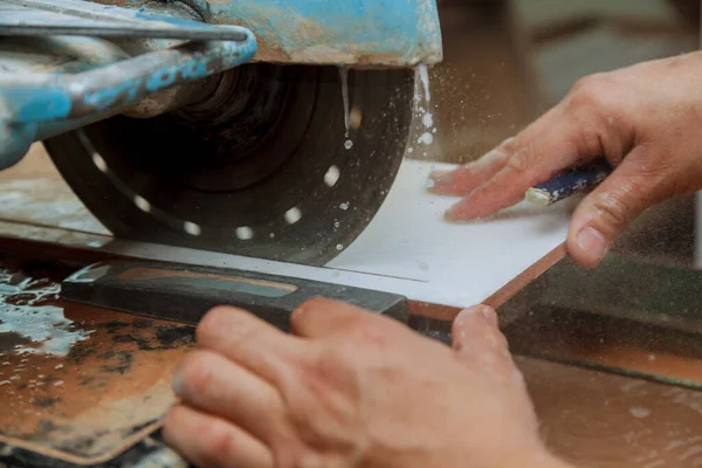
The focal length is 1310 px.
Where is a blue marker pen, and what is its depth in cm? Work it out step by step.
Location: (569, 183)
Endpoints: (527, 200), (611, 166)
Size in the image = √((611 − 527)² + (200 − 166)²) = 91 px
True size ≈ 5.0 cm
Distance = focal length × true size / size in the image = 1310 × 5.0 / 91 = 72.0 cm
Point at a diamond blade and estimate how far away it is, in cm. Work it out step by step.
Location: (252, 162)
Endpoints: (76, 190), (406, 140)
Size in the image = √((406 − 76)² + (190 − 140)²) = 334 px
True size ≈ 17.9 cm
Distance = focal length × true size / size in the image = 1310 × 17.9 / 334 = 70.2 cm
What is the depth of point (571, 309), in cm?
71.8
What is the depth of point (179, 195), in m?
0.729
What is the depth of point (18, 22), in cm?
51.4
